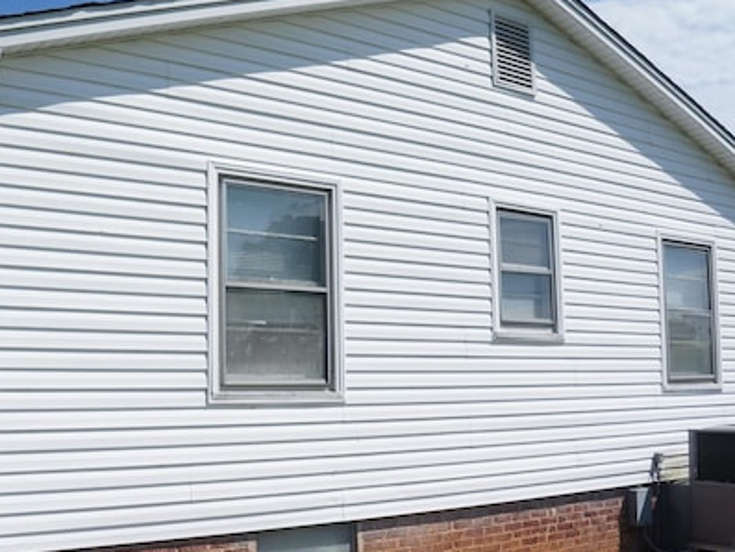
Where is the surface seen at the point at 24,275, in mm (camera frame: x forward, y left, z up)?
(6027, 2125, 7)

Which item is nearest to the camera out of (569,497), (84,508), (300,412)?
(84,508)

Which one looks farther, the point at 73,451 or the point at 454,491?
the point at 454,491

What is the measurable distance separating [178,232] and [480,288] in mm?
2959

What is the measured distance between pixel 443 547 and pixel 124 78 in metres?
4.44

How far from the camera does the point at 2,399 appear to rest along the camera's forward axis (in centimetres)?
585

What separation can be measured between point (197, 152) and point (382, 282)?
185 cm

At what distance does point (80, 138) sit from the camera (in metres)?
6.39

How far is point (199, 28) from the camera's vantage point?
708 centimetres

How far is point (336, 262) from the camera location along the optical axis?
7512mm

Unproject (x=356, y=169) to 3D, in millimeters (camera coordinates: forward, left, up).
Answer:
(7836, 90, 840)

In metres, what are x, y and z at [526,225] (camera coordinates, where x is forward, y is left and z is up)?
(9.27, -1.48, 0.47)

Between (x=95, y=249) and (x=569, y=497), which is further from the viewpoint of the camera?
(x=569, y=497)

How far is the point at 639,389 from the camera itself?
32.9ft

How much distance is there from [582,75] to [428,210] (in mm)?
2816

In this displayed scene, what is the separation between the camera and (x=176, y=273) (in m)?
6.65

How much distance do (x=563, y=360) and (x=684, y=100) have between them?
338 centimetres

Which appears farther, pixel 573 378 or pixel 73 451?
pixel 573 378

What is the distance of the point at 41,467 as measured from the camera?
19.5ft

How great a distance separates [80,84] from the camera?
6463mm

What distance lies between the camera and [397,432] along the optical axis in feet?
25.6

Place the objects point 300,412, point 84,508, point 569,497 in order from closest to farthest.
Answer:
point 84,508, point 300,412, point 569,497

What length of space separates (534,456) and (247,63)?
429 cm
